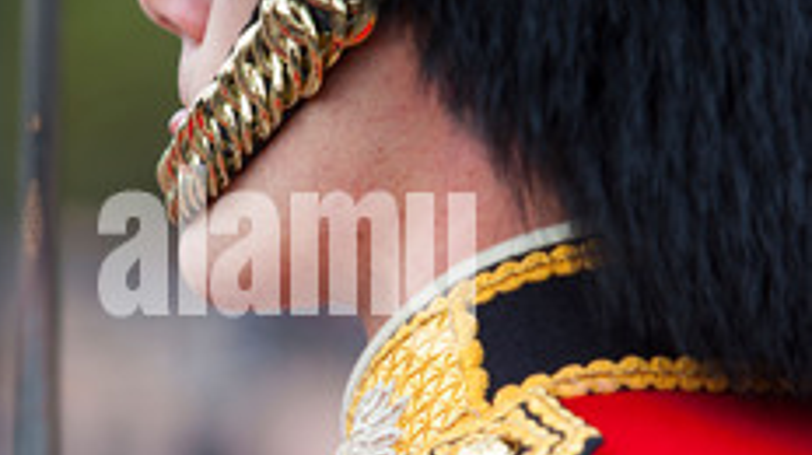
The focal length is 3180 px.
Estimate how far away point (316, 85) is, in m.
0.855
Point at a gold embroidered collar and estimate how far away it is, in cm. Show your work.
Location: (491, 358)
Edge pixels: (344, 418), (691, 358)
Apparent size = sqrt((691 - 344)^2 + (418 - 358)^2) = 352 px
Actual size ≈ 9.4 cm
Depth = focal length * actual size / apparent size = 3180 * 9.4 / 352 = 84.9 cm
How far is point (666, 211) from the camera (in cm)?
82.9
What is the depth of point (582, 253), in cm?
85.0
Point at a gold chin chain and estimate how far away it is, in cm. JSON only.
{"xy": [267, 75], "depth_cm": 86.5}
